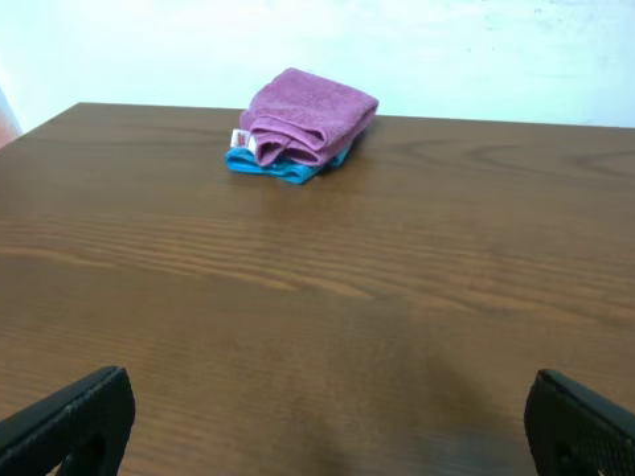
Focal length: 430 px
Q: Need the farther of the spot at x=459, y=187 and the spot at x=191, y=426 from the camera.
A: The spot at x=459, y=187.
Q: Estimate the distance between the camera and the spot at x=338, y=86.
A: 510 millimeters.
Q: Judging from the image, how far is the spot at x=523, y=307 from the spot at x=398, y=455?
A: 150 millimeters.
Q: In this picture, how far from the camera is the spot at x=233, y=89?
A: 659 millimeters.
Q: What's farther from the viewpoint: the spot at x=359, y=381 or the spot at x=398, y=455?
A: The spot at x=359, y=381.
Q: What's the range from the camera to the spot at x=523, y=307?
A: 313 millimeters.
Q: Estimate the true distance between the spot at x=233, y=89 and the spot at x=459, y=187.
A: 391 millimeters.
